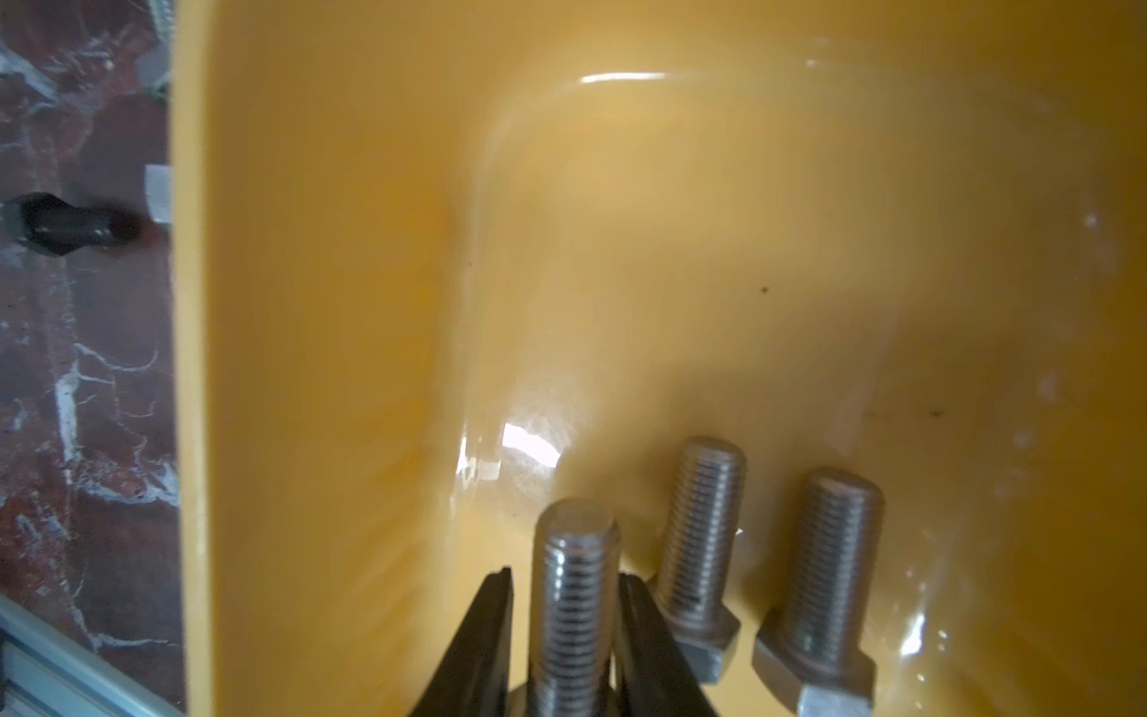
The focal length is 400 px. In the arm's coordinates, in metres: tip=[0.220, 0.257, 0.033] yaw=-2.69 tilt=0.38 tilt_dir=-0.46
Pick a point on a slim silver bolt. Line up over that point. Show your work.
Slim silver bolt: pixel (575, 539)
Going straight down, the gripper lands at: (562, 590)
Offset right in the picture ≈ 0.008 m
Offset up in the picture ≈ 0.027 m
Picture right, in the arm's axes = (cos(yaw), sin(yaw)) = (cos(-2.69), sin(-2.69)) = (-0.900, -0.436)
Picture up, in the arm's axes = (-sin(yaw), cos(yaw)) = (0.436, -0.900)
Move = offset right × picture right + offset up × picture up = 0.008 × (-0.900, -0.436) + 0.027 × (0.436, -0.900) = (0.005, -0.028) m
Target = tip + move = (0.220, 0.257) + (0.005, -0.028) = (0.225, 0.229) m
Length of the move = √(0.005² + (-0.028)²) = 0.028 m
Already lined up (within 0.02 m)? 0.028 ≥ 0.02, so no
